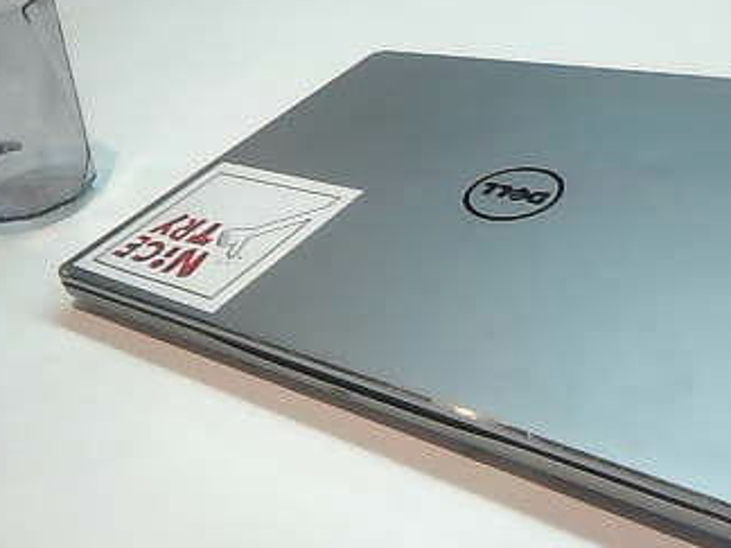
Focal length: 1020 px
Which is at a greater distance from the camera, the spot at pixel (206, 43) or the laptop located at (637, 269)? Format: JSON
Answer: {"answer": "spot at pixel (206, 43)"}
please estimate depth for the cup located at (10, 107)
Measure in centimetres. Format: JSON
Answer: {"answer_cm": 49.1}
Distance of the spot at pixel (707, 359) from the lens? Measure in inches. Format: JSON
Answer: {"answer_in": 11.9}
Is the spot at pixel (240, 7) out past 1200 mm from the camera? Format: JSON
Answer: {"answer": false}
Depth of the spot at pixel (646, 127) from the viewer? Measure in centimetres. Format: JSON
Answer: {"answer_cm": 42.4}
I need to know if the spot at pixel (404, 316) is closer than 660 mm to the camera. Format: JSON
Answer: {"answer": true}
